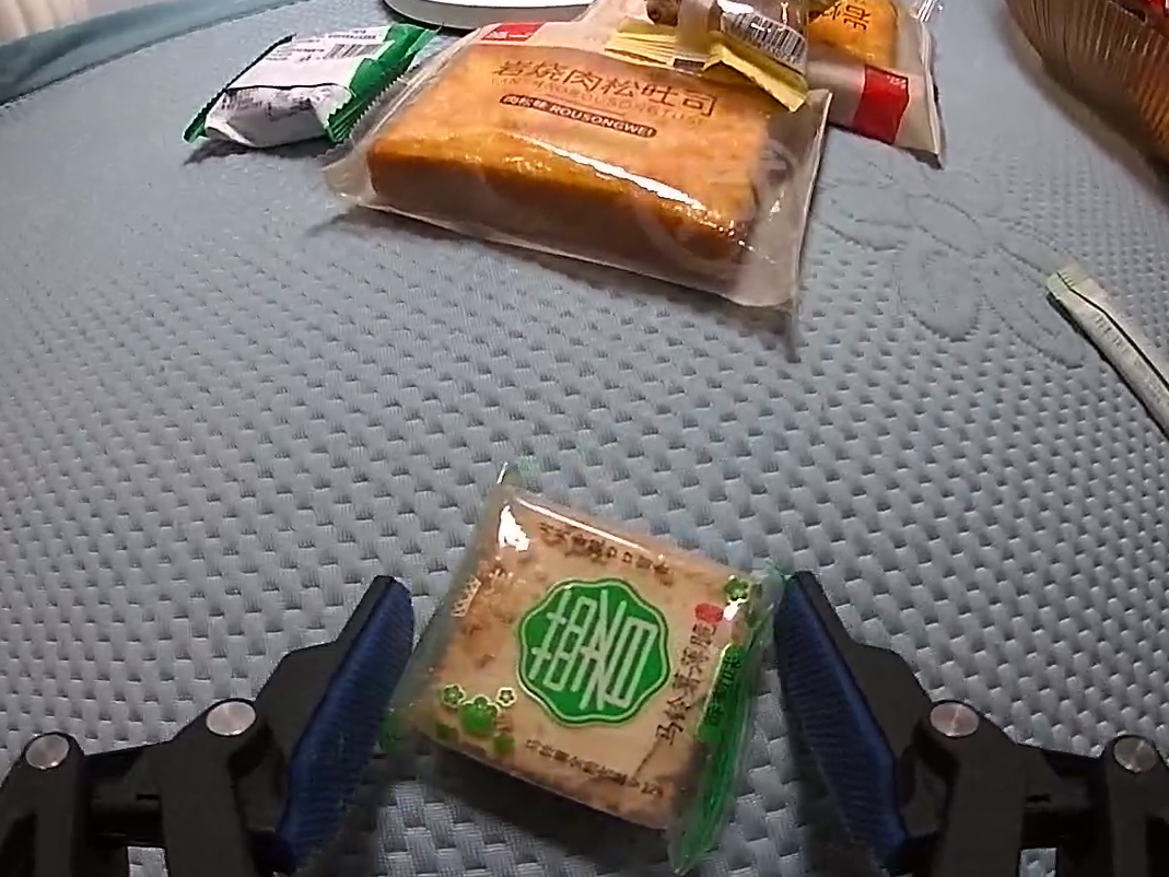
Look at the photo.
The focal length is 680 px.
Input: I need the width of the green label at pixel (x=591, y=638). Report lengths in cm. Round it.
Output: 2 cm
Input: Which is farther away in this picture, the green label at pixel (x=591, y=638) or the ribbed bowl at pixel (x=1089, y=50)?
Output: the ribbed bowl
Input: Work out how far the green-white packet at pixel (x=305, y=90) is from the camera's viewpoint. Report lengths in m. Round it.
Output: 0.18 m
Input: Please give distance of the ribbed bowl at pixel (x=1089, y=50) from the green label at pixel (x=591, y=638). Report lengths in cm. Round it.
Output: 29 cm
